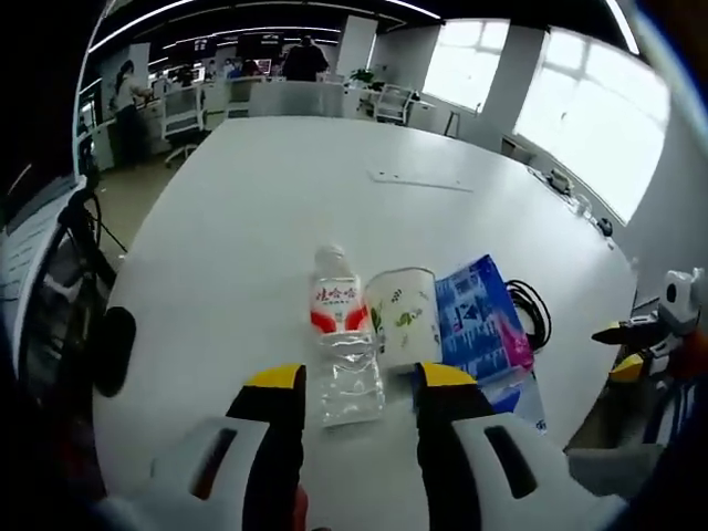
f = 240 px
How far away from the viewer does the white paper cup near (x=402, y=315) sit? 0.17 m
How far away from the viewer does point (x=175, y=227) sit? 0.27 m
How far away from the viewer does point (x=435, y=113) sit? 2.81 m
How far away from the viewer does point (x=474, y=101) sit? 2.45 m
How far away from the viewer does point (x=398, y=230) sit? 0.35 m
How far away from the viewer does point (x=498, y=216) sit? 0.48 m
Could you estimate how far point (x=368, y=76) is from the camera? 2.60 m
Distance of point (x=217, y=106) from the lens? 2.57 m
